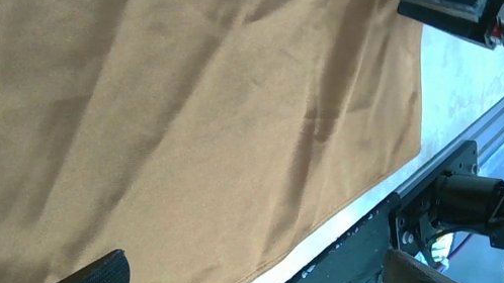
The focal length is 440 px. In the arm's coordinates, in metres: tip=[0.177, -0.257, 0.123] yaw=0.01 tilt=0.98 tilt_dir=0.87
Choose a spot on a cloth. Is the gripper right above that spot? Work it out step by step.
Cloth: pixel (80, 109)
Where the gripper would land: (107, 213)
Offset right in the picture ≈ -0.011 m
Offset up in the picture ≈ 0.053 m
Picture right, in the arm's axes = (cos(yaw), sin(yaw)) = (cos(0.01), sin(0.01)) = (1.000, 0.010)
Picture up, in the arm's axes = (-sin(yaw), cos(yaw)) = (-0.010, 1.000)
Move = offset right · picture right + offset up · picture up = -0.011 · (1.000, 0.010) + 0.053 · (-0.010, 1.000) = (-0.012, 0.053) m
New position = tip + move = (0.177, -0.257) + (-0.012, 0.053) = (0.165, -0.204) m
Length of the move = √((-0.012)² + 0.053²) = 0.054 m
Lined up (within 0.02 m)? 0.054 ≥ 0.02, so no
